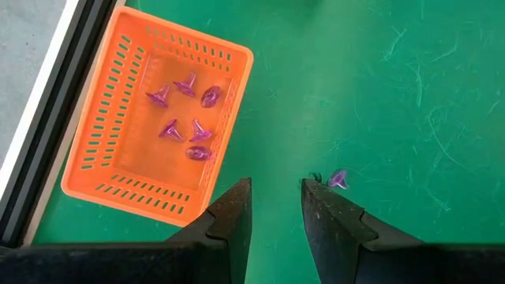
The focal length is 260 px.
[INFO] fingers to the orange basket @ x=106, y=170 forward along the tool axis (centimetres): 11.6
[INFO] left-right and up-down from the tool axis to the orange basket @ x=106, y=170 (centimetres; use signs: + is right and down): (-14.8, 4.8)
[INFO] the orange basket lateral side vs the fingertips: left
